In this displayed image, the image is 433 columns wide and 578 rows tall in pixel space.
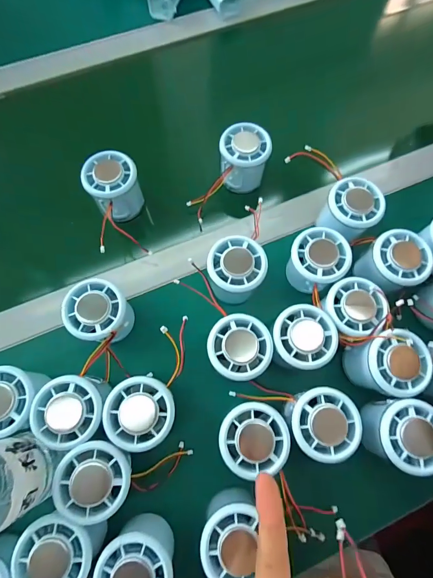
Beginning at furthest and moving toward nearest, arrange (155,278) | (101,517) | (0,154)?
1. (0,154)
2. (155,278)
3. (101,517)

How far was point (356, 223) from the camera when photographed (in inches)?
12.99

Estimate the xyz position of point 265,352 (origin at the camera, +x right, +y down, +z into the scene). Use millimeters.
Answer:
(43, 56, 284)

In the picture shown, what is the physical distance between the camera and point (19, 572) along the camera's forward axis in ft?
0.769

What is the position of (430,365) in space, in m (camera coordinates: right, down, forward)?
(0.188, 0.067, 0.284)

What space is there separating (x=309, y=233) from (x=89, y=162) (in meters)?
0.241

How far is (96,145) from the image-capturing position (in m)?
1.147

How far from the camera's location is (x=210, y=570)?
0.236 metres

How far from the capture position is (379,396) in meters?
0.311

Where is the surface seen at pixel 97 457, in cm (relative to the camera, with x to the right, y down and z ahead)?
(-9.5, 13.4, 25.8)

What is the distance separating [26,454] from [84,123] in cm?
116.4

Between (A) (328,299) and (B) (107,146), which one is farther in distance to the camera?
(B) (107,146)

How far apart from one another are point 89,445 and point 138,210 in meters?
0.247

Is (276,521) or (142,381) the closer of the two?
(276,521)

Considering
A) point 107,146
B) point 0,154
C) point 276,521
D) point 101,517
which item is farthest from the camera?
point 107,146

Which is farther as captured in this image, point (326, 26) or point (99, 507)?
point (326, 26)

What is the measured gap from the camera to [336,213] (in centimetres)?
33.1

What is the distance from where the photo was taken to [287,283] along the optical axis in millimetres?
367

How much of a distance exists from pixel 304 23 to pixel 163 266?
575 mm

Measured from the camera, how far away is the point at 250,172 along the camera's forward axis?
1.296 ft

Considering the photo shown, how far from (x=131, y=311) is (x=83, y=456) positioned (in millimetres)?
142

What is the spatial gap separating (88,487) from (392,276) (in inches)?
12.51

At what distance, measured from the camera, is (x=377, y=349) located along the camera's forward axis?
11.19 inches
